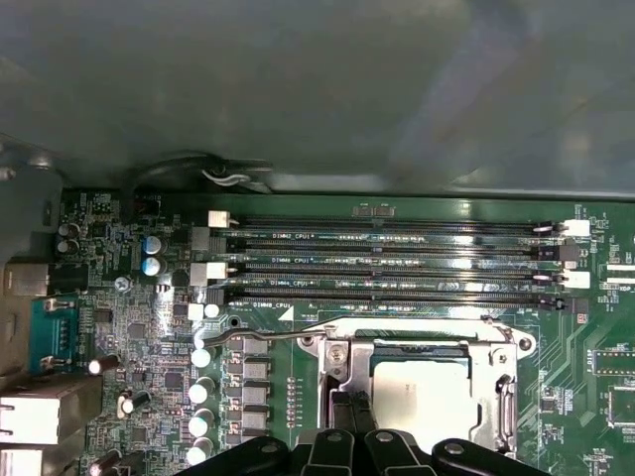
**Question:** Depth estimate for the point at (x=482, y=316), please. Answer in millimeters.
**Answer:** The estimated depth of the point at (x=482, y=316) from the camera is 168 mm.

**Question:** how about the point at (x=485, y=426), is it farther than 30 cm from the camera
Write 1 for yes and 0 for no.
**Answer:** 0

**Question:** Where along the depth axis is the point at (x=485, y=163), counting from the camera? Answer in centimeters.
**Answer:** The estimated depth of the point at (x=485, y=163) from the camera is 12.7 cm.

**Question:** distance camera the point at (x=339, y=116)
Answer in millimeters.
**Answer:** The estimated depth of the point at (x=339, y=116) from the camera is 96 mm.

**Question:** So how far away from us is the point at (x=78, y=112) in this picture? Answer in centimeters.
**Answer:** In camera coordinates, the point at (x=78, y=112) has a depth of 9.6 cm.

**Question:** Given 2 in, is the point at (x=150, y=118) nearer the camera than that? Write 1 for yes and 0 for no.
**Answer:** 0

